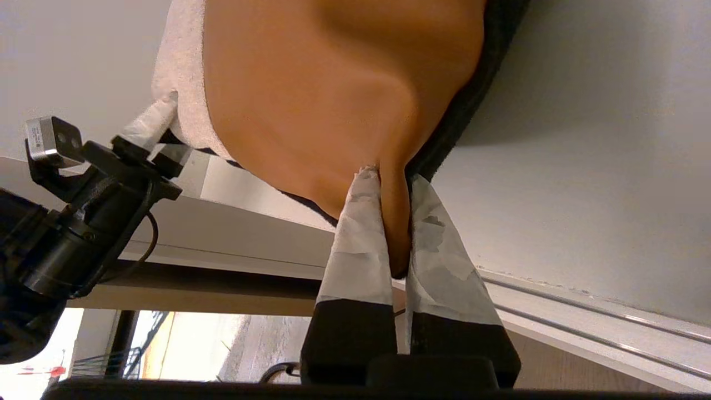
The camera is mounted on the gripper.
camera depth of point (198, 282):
775 millimetres
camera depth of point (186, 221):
614 millimetres
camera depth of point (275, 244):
719 millimetres
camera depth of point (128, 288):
674 millimetres
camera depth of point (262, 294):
841 millimetres
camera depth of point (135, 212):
344 millimetres
